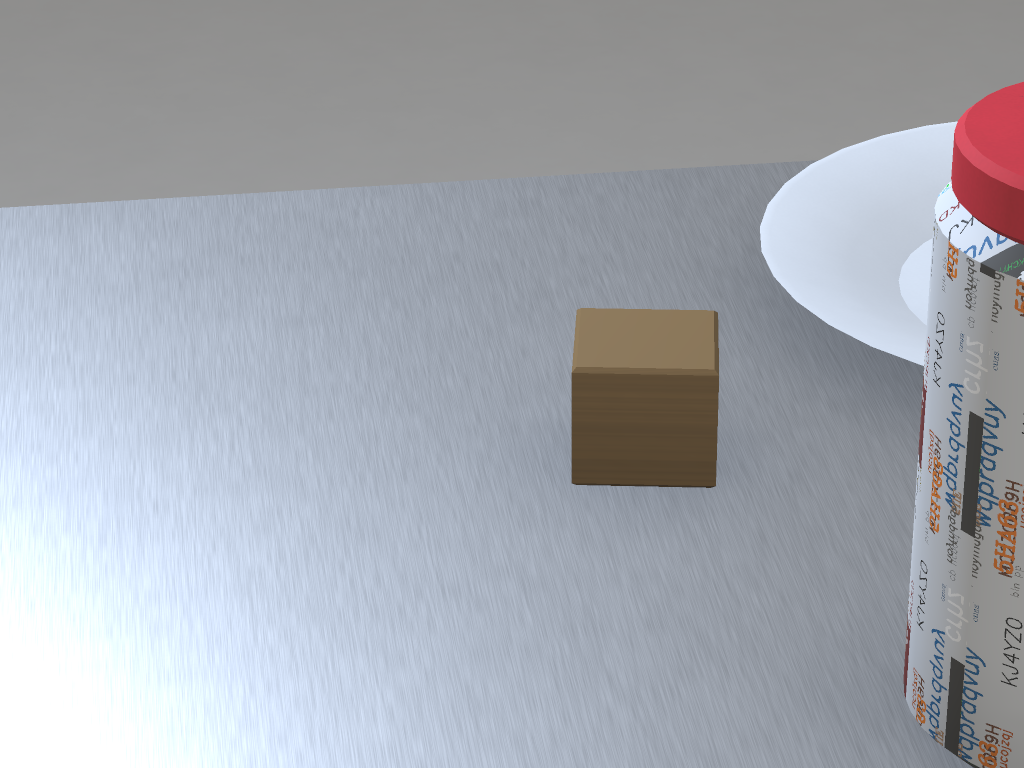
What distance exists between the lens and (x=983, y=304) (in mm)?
613

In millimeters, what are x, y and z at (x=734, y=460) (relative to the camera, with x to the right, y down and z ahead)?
(60, 21, 797)

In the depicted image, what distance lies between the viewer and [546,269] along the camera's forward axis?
0.905 metres

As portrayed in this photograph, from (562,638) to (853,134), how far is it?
2460 millimetres

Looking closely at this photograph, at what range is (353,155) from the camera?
309.0 cm

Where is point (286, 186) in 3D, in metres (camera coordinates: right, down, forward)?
(-0.232, -0.203, 3.020)

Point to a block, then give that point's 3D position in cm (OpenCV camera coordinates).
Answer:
(645,398), at (3.5, 0.4, 77.1)

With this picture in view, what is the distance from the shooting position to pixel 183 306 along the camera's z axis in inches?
34.78

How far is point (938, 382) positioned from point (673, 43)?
276.5 centimetres

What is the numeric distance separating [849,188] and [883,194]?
0.037ft

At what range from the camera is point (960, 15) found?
344.5 centimetres

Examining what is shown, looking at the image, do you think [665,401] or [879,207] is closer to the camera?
[665,401]

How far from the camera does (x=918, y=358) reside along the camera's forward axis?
80.8 centimetres

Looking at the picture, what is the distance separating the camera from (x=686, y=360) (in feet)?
2.532

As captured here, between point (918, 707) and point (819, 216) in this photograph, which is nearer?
point (918, 707)

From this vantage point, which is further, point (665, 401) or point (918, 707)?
point (665, 401)

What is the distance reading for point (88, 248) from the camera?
3.019 feet

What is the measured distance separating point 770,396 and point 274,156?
2.296 meters
